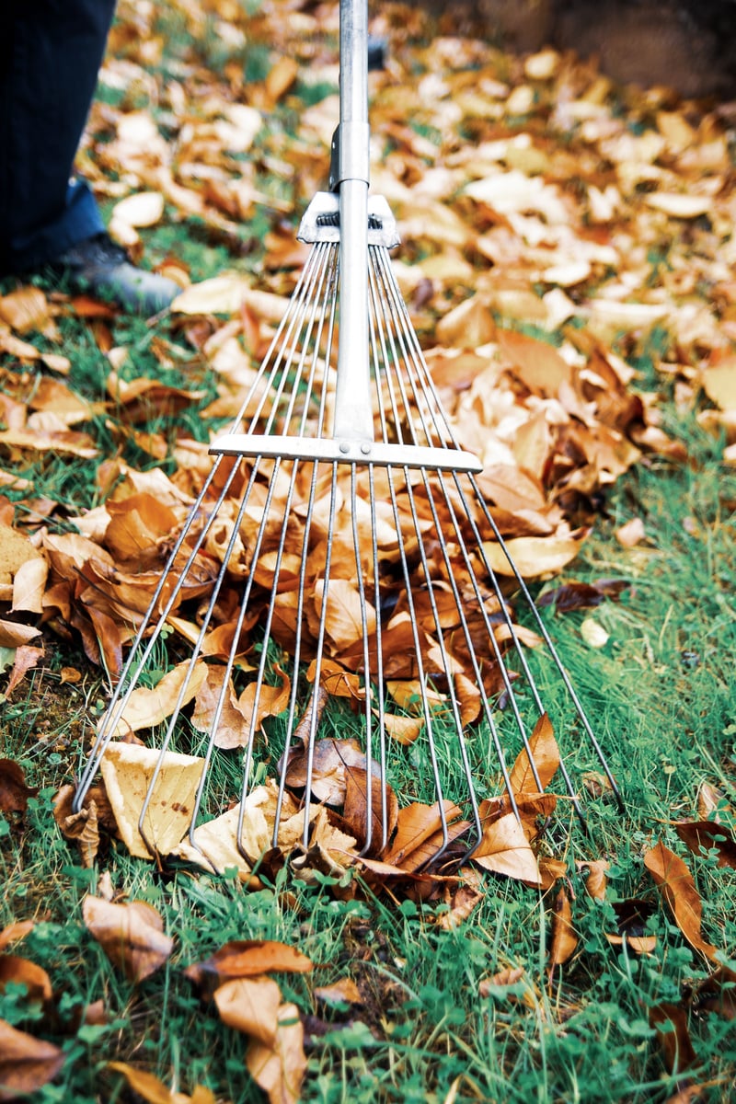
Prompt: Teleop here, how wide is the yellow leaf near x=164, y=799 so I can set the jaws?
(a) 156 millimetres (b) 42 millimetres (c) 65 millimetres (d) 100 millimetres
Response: c

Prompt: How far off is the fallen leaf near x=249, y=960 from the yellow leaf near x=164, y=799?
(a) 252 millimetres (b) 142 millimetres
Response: b

